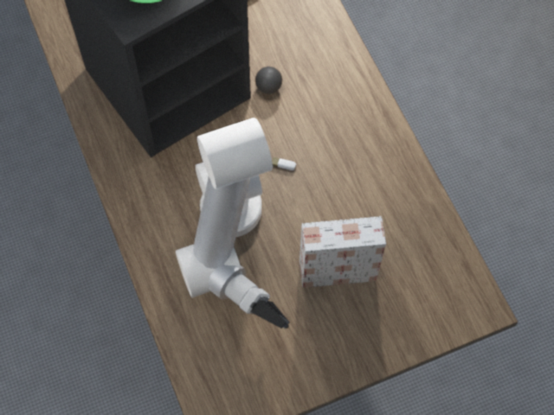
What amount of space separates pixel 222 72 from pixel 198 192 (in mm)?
283

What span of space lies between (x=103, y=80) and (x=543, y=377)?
1.577 m

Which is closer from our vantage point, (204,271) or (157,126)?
(204,271)

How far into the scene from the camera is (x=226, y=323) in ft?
7.034

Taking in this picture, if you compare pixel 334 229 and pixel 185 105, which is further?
pixel 185 105

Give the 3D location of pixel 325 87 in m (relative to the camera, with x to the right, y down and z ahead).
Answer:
(0.118, -0.293, 2.404)

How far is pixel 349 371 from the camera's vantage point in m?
2.100

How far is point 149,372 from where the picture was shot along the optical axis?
2.932 m

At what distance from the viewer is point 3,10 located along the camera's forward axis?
3.491m

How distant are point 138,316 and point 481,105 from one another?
1351 millimetres

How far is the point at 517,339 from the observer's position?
2.982 metres

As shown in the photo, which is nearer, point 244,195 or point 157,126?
point 244,195

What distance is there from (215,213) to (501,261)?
1417 mm

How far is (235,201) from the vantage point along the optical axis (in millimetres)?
1933

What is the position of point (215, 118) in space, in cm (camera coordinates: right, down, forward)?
(-14.7, -21.5, 236.1)

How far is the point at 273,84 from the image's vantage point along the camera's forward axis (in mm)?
2345

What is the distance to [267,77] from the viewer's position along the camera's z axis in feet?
7.676
